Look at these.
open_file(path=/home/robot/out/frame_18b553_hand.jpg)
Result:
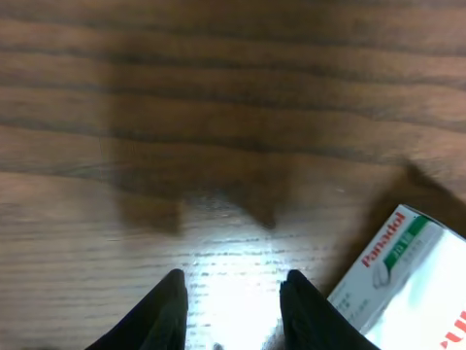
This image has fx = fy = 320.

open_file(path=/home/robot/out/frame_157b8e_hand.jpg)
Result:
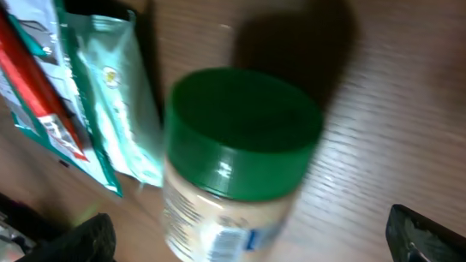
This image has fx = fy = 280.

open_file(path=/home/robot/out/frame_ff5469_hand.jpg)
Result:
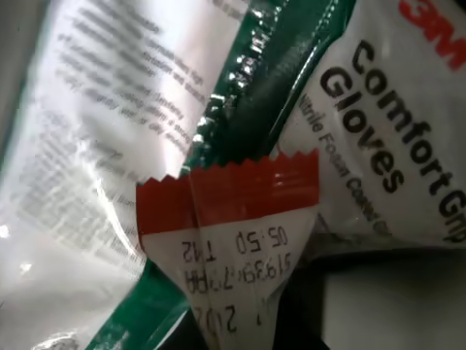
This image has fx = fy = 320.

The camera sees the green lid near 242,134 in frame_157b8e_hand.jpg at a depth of 3.9in.
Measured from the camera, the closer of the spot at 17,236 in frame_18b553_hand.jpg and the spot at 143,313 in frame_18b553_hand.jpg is the spot at 143,313 in frame_18b553_hand.jpg.
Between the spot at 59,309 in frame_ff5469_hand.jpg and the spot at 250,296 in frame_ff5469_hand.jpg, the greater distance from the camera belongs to the spot at 59,309 in frame_ff5469_hand.jpg.
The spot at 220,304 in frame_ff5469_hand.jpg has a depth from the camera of 2.8in.
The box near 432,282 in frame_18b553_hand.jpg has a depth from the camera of 3.7in.
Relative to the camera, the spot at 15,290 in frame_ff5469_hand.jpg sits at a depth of 4.7in.
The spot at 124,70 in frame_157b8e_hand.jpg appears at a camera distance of 6.3in.
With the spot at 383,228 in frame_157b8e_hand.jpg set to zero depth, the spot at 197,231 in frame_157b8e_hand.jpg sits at -1.4in.
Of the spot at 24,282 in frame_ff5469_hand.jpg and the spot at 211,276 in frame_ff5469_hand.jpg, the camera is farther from the spot at 24,282 in frame_ff5469_hand.jpg.
